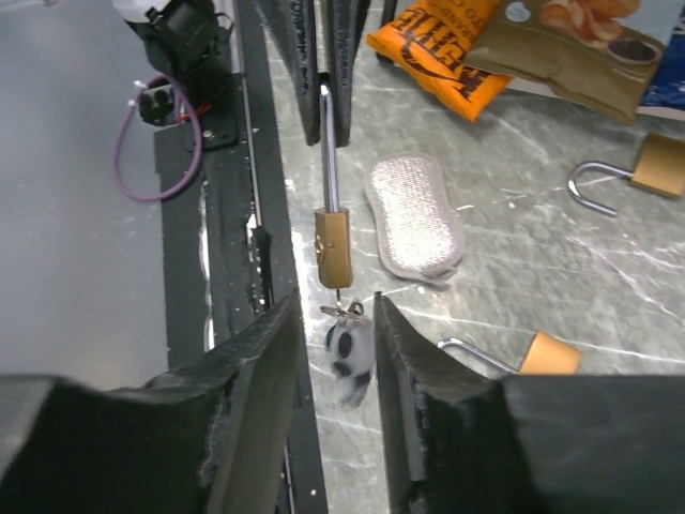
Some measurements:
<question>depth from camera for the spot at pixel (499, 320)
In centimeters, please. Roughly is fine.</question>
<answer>It's roughly 44 cm from the lens.</answer>
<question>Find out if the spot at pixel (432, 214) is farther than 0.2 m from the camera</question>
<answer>yes</answer>
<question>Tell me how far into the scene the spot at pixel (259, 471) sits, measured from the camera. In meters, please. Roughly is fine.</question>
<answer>The camera is 0.09 m from the spot at pixel (259, 471).</answer>
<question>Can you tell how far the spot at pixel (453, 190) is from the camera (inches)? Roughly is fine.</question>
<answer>Depth: 19 in.</answer>
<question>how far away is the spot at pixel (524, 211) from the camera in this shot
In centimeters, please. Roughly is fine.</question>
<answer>It's roughly 47 cm from the lens.</answer>
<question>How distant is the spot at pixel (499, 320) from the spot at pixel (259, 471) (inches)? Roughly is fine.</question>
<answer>Around 15 in.</answer>
